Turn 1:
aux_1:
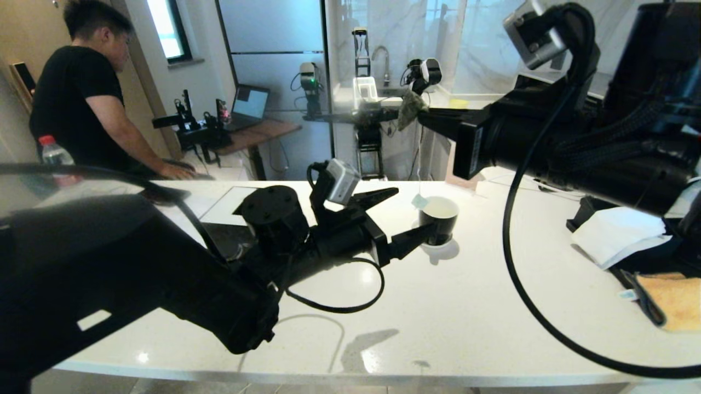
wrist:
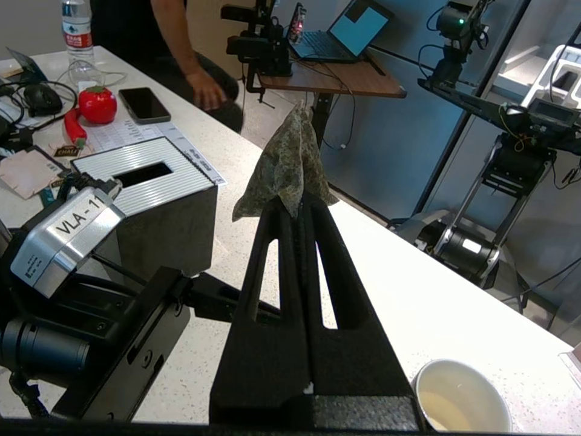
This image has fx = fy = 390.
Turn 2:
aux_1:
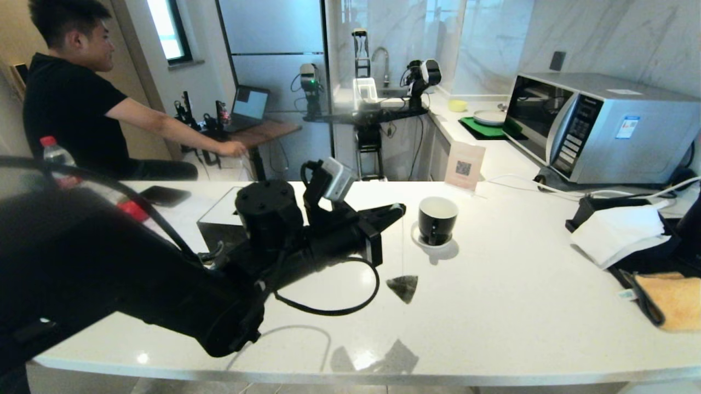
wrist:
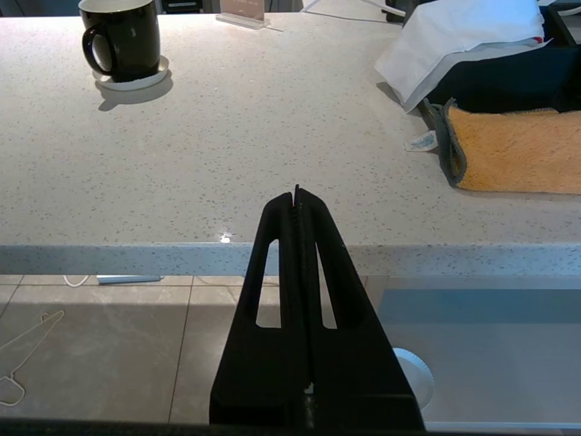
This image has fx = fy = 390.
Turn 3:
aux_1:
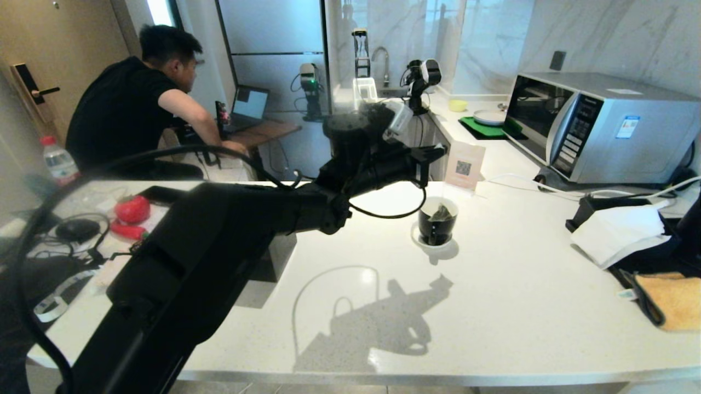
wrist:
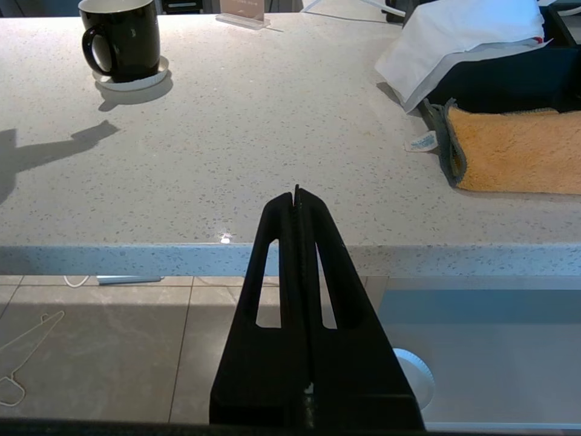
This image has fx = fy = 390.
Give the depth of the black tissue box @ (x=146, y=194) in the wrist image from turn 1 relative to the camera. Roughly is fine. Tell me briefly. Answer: Approximately 426 millimetres.
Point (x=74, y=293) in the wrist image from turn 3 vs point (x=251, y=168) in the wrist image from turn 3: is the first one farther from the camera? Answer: yep
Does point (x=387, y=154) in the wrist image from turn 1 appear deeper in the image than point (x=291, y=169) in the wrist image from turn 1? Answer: yep
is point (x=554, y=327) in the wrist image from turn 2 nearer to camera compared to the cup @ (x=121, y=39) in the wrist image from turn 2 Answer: nope
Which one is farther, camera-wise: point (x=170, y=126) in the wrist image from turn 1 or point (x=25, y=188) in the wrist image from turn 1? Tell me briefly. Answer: Point (x=170, y=126) in the wrist image from turn 1, by depth.
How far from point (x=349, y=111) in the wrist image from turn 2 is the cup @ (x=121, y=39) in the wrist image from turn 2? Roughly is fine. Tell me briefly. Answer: roughly 273 millimetres
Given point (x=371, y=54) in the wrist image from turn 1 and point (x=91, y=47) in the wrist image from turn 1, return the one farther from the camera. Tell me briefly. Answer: Farther: point (x=371, y=54) in the wrist image from turn 1
